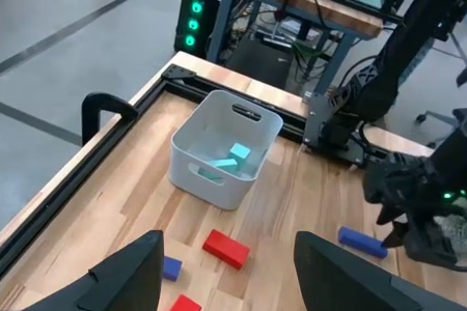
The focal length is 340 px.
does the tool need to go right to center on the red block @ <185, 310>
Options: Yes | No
No
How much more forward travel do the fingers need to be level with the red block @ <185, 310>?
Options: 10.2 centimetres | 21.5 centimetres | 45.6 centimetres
21.5 centimetres
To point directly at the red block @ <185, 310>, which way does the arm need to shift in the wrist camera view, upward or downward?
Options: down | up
down
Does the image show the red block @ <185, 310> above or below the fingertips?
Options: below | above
below
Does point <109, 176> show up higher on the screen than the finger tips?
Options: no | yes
yes
